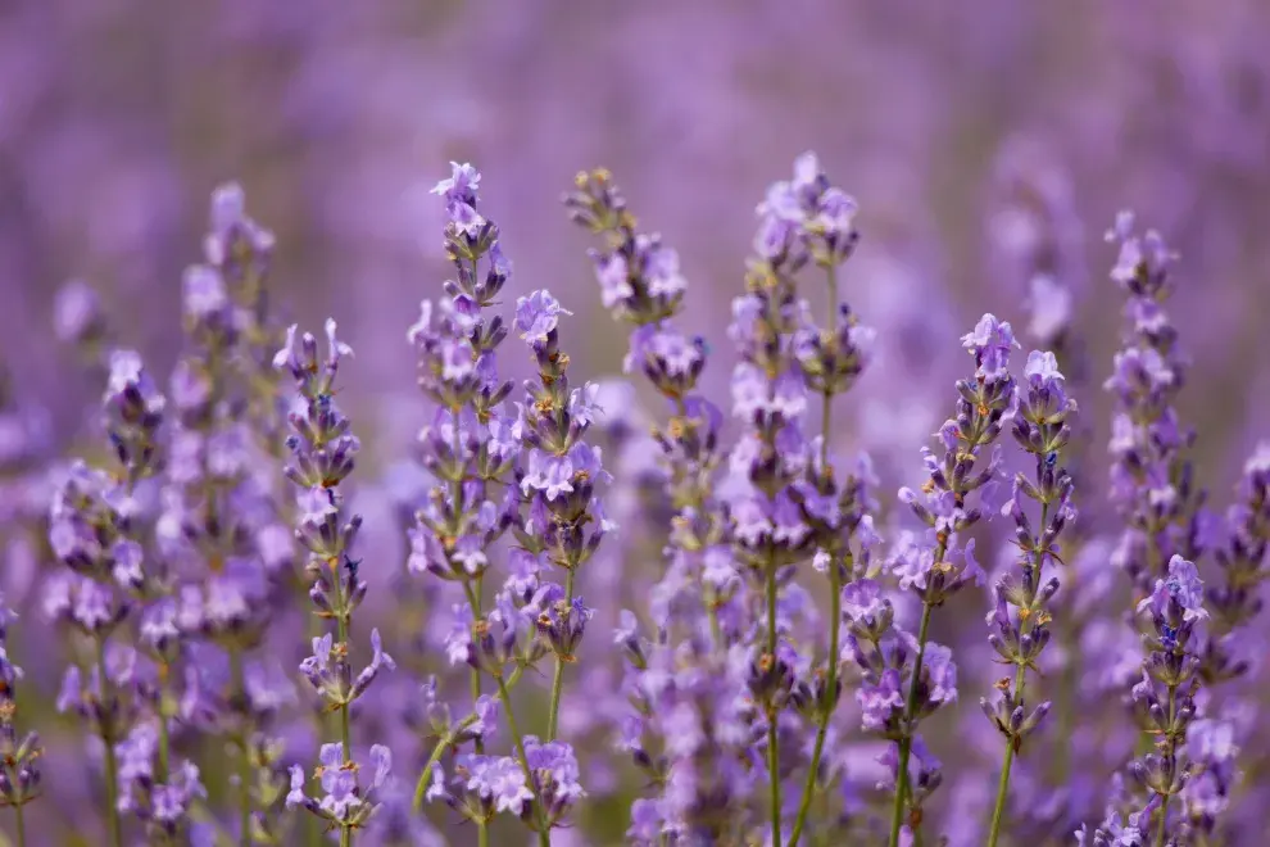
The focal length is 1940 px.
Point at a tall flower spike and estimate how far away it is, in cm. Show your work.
Position in the image: (558, 479)
Endpoints: (543, 290), (554, 737)
Span in pixels = sqrt((554 - 543)**2 + (737 - 290)**2) = 447 px
Actual span ~ 7.5 cm
Distance from the camera = focal length * actual span / span in pixels = 1940 * 7.5 / 447 = 32.6 cm
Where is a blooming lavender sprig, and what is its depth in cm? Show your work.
Position in the image: (692, 416)
Endpoints: (603, 170), (722, 643)
Span in pixels = sqrt((722 - 603)**2 + (643 - 170)**2) = 488 px
Actual span ~ 8.5 cm
Distance from the camera = focal length * actual span / span in pixels = 1940 * 8.5 / 488 = 33.8 cm
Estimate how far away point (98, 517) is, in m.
0.358
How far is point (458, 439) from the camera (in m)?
0.332
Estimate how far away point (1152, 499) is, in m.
0.364
